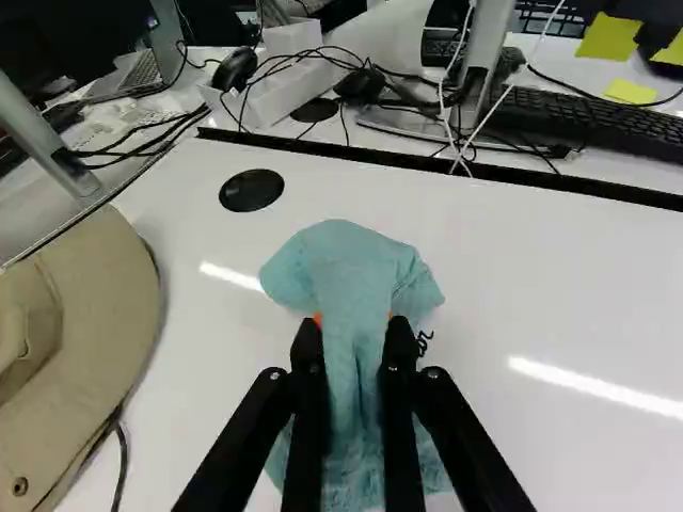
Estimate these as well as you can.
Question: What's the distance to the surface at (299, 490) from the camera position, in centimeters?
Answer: About 8.1 cm

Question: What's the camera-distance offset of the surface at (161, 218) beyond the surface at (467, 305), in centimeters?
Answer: About 8.3 cm

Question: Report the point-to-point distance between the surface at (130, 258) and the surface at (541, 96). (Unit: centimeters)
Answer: About 58.9 cm

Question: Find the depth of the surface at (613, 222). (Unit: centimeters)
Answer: About 28.2 cm

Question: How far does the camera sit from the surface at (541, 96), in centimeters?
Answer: About 39.0 cm

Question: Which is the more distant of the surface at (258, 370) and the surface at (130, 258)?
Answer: The surface at (130, 258)

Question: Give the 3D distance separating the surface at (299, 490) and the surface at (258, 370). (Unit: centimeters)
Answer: About 14.4 cm

